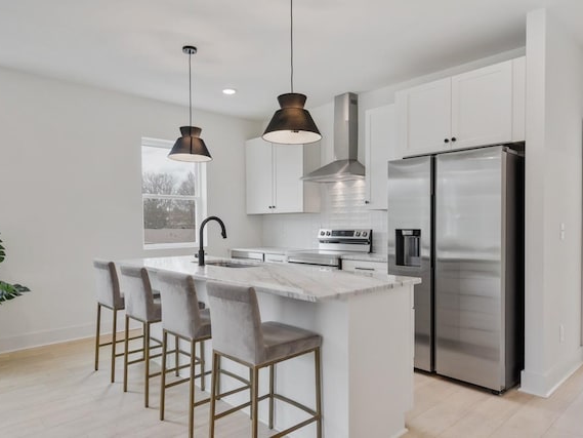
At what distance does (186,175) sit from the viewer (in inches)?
213

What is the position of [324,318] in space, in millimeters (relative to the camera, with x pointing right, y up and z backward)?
(171, -522, -2195)

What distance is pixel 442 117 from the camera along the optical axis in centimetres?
347

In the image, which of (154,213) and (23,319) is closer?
(23,319)

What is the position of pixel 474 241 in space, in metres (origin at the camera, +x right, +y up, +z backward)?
(1.33, -0.16, -3.07)

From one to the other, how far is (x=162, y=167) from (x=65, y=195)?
1.23m

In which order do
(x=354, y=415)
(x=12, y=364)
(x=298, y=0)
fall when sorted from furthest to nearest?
(x=12, y=364) > (x=298, y=0) > (x=354, y=415)

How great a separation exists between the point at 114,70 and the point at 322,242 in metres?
2.96

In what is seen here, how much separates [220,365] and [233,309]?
3.54 feet

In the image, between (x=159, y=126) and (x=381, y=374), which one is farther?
(x=159, y=126)

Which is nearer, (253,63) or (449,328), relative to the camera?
(449,328)

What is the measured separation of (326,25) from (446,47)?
1.12 m

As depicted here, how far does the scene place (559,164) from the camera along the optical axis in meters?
3.22

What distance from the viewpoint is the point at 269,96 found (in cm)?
489

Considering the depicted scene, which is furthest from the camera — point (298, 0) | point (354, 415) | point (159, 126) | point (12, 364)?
point (159, 126)

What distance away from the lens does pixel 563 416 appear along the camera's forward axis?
8.74 ft

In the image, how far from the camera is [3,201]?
3876 millimetres

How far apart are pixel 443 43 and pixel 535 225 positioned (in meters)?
1.62

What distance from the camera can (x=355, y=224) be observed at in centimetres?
496

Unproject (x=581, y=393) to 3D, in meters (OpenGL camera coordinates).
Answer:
(2.06, -1.24, -3.02)

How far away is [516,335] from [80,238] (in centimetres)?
414

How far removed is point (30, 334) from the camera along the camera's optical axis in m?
4.02

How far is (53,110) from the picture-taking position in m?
4.19
